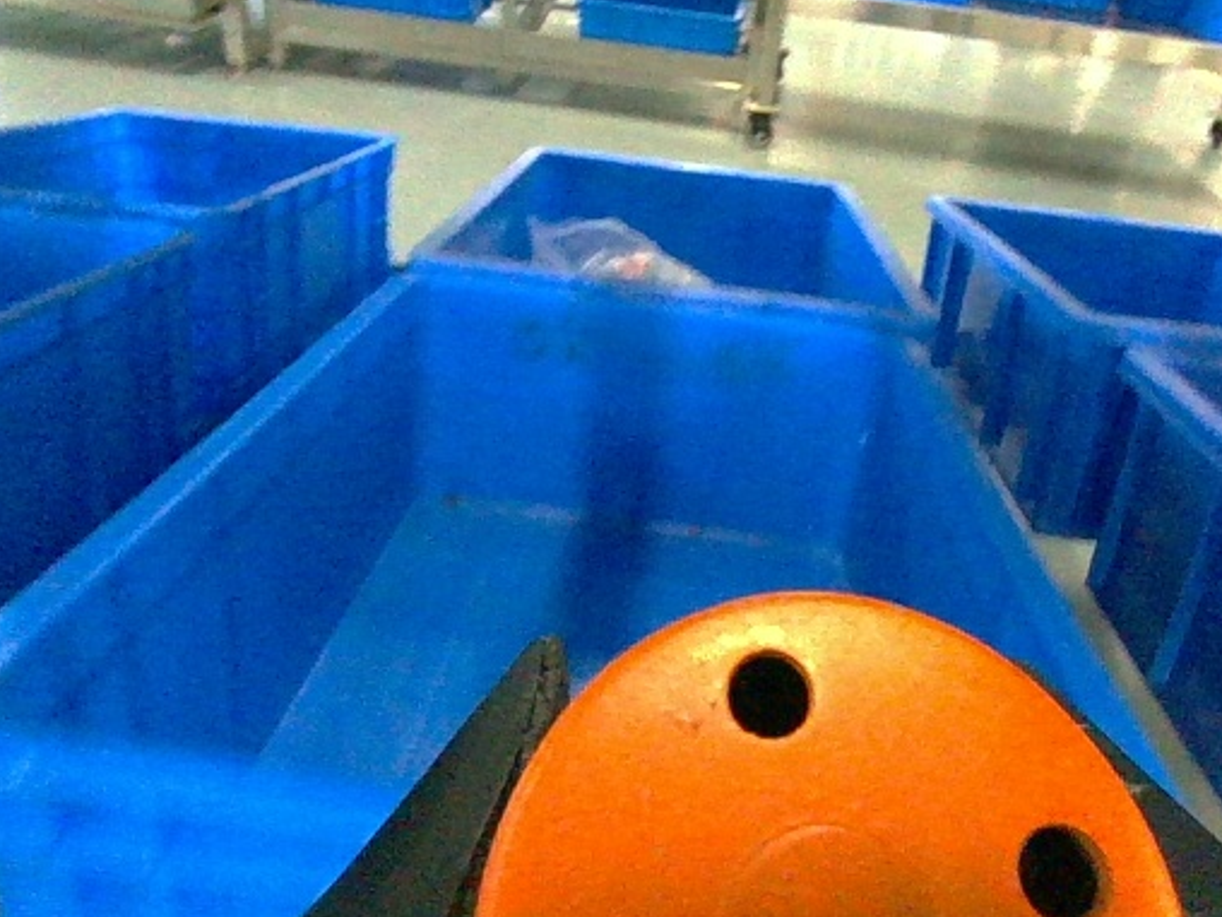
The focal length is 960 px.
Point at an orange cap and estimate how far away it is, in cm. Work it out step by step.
Pixel: (838, 843)
Endpoints: (523, 777), (1119, 777)
Size in pixels = 1119 − 523 = 596 px
Actual size ≈ 4.0 cm
Depth = focal length × actual size / size in pixels = 960 × 4.0 / 596 = 6.4 cm
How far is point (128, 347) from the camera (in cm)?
57.3
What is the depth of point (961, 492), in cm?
42.8
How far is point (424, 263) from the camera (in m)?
0.612
